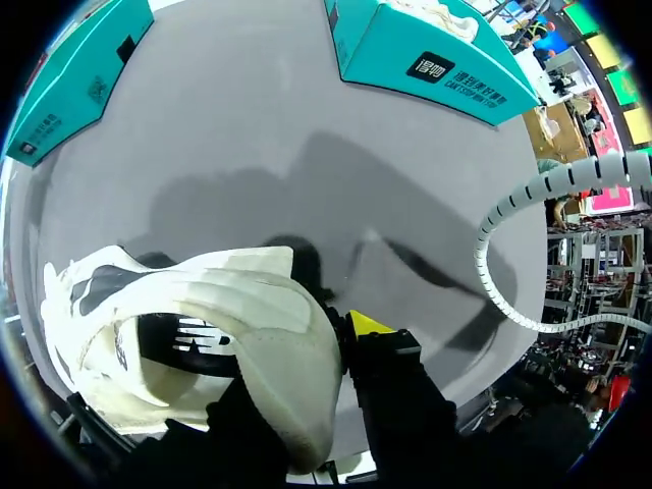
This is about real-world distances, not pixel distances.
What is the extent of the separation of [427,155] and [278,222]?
0.226 metres

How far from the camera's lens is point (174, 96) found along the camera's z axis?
0.630 ft

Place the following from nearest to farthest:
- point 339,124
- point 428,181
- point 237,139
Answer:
point 237,139, point 339,124, point 428,181

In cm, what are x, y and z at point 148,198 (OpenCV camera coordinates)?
(-21.6, -4.3, 18.6)

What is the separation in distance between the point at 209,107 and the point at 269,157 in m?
0.113

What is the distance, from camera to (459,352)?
28.3cm

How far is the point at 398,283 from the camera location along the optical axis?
10.05 inches

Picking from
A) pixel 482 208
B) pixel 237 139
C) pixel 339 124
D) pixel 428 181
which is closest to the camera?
pixel 237 139

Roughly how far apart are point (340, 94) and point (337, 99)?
0.011 meters

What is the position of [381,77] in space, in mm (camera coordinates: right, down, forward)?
(71, -218, 238)

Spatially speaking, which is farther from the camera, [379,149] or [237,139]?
[379,149]

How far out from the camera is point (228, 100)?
212 millimetres

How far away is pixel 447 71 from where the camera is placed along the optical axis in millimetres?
203

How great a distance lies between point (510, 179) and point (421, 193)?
0.947ft

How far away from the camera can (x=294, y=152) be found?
231 mm

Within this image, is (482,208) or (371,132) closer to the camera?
(371,132)

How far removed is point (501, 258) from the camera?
1.035ft

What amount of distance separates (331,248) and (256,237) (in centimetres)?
8.2

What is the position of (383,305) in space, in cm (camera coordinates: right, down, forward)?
(6.5, 8.6, 24.9)

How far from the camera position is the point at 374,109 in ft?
0.850

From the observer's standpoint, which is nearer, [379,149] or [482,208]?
[379,149]

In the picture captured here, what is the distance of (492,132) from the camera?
33.2 cm

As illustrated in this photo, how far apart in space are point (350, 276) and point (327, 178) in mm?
113
